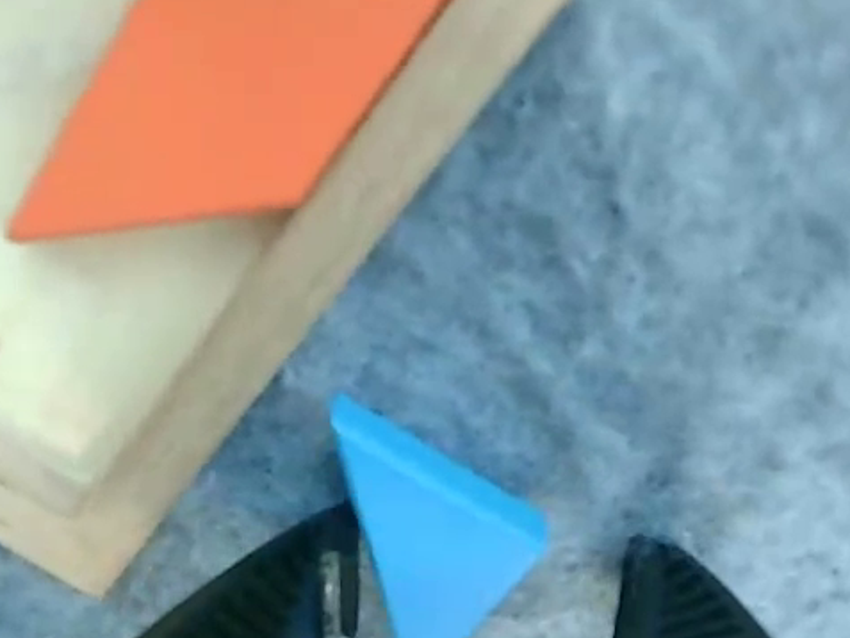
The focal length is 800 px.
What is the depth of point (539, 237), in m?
0.098
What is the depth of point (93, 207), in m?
0.089
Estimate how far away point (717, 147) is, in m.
0.094
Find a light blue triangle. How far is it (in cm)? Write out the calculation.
Pixel: (435, 537)
Endpoints: (369, 544), (515, 497)
Size in pixels = √((515 - 369)² + (544 - 497)²) = 153 px
Real size ≈ 2.1 cm
Distance from the camera = focal length · real size / size in pixels = 800 · 2.1 / 153 = 11.0 cm
